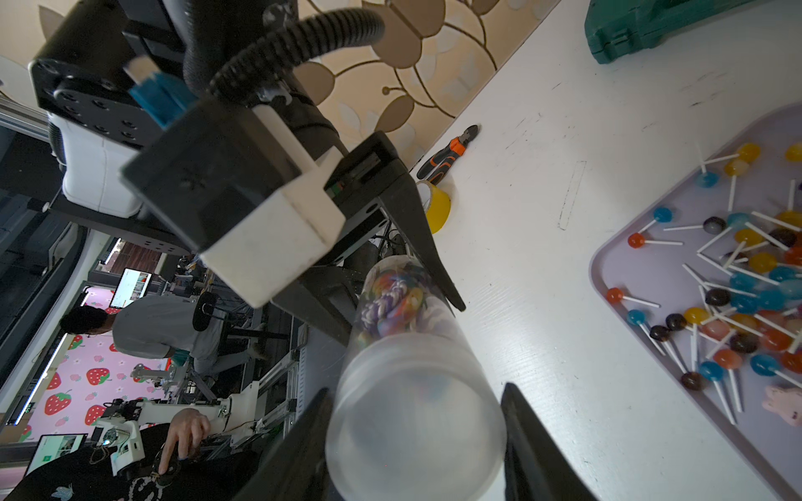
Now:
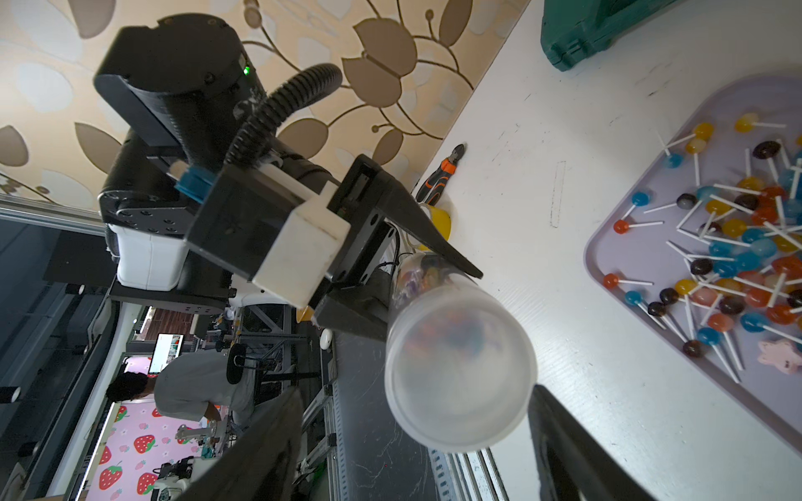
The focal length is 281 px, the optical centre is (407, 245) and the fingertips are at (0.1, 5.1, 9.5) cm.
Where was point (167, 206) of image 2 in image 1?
[129, 103]
